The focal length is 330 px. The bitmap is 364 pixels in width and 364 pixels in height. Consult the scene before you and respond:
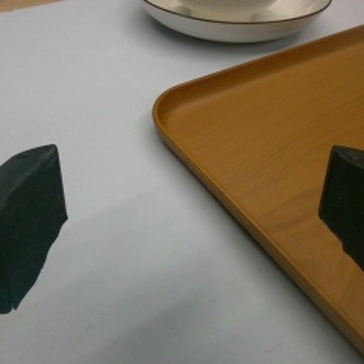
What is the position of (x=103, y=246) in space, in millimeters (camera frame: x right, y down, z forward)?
(-36, 30, 152)

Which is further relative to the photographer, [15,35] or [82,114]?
[15,35]

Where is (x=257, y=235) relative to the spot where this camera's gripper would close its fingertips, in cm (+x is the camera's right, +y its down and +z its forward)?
(3.2, 2.9, 4.1)

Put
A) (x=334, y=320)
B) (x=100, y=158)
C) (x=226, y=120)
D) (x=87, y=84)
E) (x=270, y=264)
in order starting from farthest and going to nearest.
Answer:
(x=87, y=84) > (x=226, y=120) > (x=100, y=158) > (x=270, y=264) > (x=334, y=320)

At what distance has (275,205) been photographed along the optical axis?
0.556ft

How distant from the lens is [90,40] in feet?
0.946

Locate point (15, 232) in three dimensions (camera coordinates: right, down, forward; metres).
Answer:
(-0.037, 0.011, 0.071)

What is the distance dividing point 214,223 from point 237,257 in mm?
20

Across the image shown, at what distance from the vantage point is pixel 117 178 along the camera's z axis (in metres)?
0.180

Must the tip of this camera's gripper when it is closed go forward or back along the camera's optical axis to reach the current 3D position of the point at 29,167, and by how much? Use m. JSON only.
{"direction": "back", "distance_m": 0.026}

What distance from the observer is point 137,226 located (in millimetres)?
160

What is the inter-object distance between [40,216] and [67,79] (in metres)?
0.191

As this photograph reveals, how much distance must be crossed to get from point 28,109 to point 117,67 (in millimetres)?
79

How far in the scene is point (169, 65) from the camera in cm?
26.3

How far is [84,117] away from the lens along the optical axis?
215 mm

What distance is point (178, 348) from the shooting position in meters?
0.123

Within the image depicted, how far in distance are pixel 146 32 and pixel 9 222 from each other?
0.905ft

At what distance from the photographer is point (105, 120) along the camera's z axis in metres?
0.213

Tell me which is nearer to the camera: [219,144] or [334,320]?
[334,320]

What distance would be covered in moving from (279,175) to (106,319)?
11.6 cm

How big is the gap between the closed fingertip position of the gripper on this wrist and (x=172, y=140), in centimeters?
8.1

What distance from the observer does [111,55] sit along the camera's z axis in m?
0.272

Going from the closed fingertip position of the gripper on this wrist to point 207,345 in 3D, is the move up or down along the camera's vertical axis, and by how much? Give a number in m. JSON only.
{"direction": "down", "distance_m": 0.066}

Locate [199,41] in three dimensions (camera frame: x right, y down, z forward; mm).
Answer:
(15, -125, 294)

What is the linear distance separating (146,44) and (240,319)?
9.43 inches

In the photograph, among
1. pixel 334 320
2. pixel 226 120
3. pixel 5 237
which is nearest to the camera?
pixel 5 237

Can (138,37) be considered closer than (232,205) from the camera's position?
No
